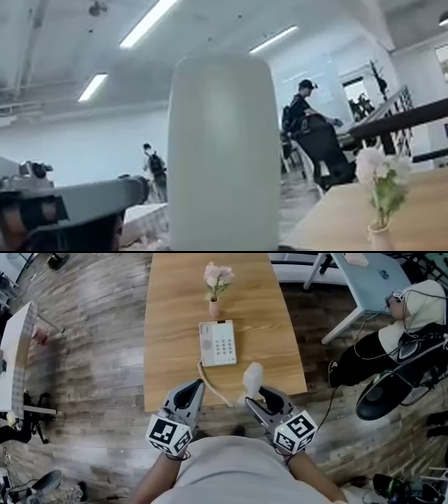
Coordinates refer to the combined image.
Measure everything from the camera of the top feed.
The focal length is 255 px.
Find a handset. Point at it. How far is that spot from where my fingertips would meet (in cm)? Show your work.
Where the fingertips would meet: pixel (210, 246), depth ~ 10.7 cm
Handset: pixel (226, 203), depth ~ 9.6 cm
Ahead = object depth - fingertip depth = 9.6 - 10.7 = -1.1 cm
Right of the fingertips ~ 0.7 cm
Down from the fingertips ~ -2.3 cm
Distance = sqrt(ahead**2 + right**2 + down**2) = sqrt((-1.1)**2 + 0.7**2 + (-2.3)**2) = 2.6 cm
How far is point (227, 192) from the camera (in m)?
0.10
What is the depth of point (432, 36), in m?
5.22
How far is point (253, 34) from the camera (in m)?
5.87
